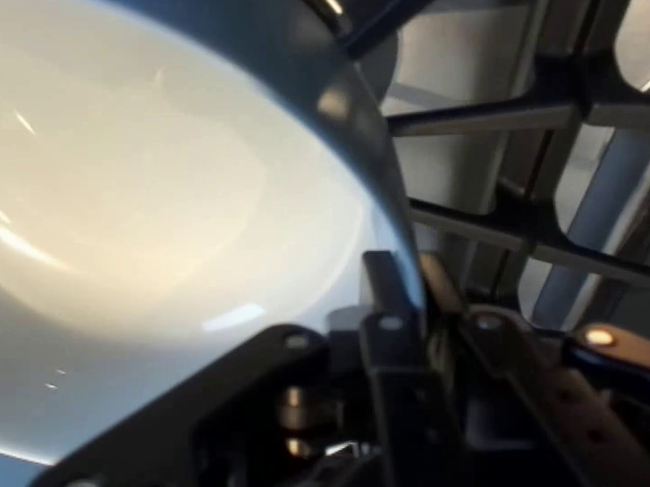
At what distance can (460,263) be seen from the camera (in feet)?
1.15

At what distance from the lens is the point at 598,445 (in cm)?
9.0

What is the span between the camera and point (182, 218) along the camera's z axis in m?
0.21

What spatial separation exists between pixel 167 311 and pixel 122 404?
0.04 meters

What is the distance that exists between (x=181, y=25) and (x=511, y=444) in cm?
8.1

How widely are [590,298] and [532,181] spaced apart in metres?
0.16

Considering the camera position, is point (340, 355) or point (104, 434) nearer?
point (104, 434)

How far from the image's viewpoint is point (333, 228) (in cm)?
19.7

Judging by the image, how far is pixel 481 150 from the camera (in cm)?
34.6

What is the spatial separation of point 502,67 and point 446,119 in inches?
3.37

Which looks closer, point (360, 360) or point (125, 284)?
point (360, 360)

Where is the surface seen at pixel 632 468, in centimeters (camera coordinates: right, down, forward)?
(3.8, 2.8, 8.5)

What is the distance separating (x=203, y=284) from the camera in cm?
22.7

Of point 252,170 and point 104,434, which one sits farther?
point 252,170

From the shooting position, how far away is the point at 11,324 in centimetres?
22.0

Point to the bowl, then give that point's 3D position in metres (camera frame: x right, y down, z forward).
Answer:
(77, 152), at (-0.075, -0.028, 0.193)

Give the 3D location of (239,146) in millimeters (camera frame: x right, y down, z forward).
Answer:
(-25, -28, 186)

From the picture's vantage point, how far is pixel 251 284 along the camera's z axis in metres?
0.22
